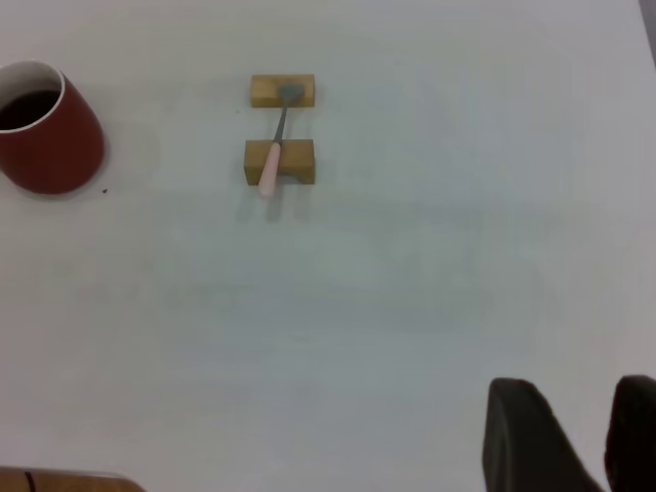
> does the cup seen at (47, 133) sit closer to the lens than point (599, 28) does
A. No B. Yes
B
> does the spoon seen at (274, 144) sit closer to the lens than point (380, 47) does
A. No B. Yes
B
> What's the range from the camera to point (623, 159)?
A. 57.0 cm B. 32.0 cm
A
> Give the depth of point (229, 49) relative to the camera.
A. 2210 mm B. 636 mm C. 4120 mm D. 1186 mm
B
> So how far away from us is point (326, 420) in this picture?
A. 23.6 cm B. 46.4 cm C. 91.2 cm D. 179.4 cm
B
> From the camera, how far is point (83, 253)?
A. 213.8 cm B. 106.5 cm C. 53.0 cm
C
